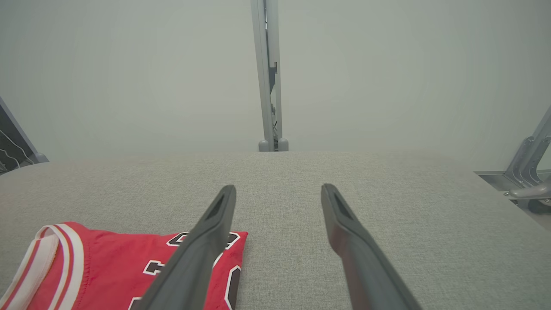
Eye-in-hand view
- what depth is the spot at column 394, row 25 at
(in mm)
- 595 millimetres
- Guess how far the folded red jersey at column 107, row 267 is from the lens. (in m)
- 0.196 metres
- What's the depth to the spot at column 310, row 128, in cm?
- 78.5 centimetres
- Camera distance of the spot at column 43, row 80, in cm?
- 68.8 centimetres
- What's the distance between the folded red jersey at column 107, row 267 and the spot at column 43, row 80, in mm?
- 906 millimetres
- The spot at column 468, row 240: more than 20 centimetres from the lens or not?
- yes
